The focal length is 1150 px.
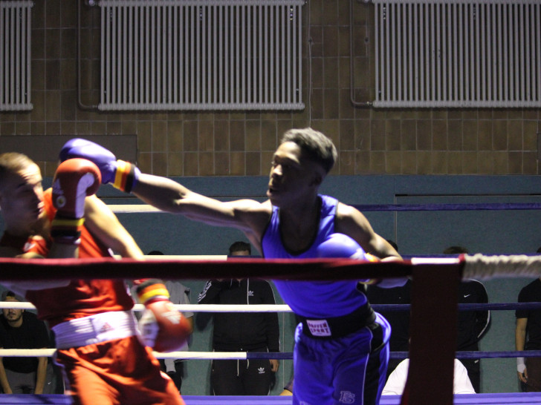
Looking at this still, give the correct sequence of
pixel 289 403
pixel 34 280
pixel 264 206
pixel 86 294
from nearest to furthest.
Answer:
pixel 34 280, pixel 86 294, pixel 264 206, pixel 289 403

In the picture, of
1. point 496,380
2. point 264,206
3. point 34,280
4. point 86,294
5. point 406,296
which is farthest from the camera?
point 496,380

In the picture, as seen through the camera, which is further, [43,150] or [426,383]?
[43,150]

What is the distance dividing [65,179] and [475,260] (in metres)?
1.25

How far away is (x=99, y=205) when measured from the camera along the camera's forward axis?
3406mm

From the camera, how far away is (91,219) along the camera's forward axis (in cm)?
332

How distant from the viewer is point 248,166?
10.4m

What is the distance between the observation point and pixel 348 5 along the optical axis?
1044 cm

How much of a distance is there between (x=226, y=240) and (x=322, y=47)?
1959 millimetres

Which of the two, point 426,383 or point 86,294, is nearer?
point 426,383

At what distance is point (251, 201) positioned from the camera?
12.5 ft

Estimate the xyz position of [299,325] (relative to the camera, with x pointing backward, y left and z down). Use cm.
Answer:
(-385, -10, 41)

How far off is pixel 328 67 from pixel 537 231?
7.86 ft

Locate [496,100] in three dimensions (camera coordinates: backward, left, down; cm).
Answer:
(-1035, -203, -92)

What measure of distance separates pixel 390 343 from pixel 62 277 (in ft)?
19.2

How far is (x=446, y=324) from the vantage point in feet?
6.82

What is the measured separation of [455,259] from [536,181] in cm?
828

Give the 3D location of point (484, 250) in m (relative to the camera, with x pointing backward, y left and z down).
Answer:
(-10.36, -1.93, 0.43)

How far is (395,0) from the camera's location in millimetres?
10359

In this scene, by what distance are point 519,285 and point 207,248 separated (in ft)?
9.27

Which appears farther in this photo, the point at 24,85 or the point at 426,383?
the point at 24,85

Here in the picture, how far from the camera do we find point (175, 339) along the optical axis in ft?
10.0

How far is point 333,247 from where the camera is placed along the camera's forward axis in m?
3.37
